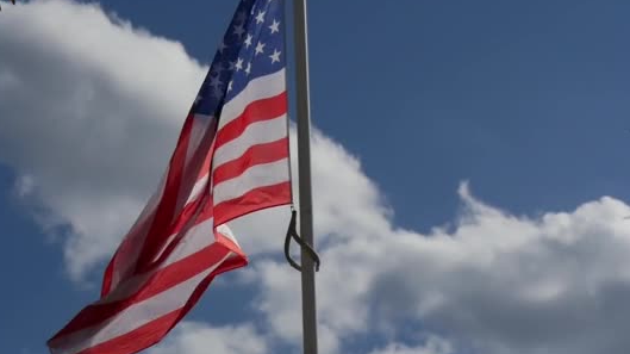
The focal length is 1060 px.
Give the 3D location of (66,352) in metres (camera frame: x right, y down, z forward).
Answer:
(-2.56, 1.80, 10.99)

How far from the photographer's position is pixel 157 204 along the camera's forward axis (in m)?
11.1

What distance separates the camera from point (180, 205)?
1099cm

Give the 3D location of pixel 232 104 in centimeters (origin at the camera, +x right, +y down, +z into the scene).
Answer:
(-85, -75, 1101)

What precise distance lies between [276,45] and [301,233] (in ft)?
7.56

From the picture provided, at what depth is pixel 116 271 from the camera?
36.3 feet

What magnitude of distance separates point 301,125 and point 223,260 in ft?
5.19

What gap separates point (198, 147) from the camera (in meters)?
11.1

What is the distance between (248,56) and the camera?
11182mm

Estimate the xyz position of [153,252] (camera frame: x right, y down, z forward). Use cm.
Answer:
(-166, 77, 1093)

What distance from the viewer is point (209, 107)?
1111cm

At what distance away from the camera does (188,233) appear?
10857 millimetres

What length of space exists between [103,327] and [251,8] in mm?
3669

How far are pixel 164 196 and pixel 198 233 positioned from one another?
607 mm

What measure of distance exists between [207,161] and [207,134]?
0.93 ft

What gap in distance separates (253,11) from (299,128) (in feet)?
4.93

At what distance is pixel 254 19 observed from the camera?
11327 millimetres

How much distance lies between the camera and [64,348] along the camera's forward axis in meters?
11.0
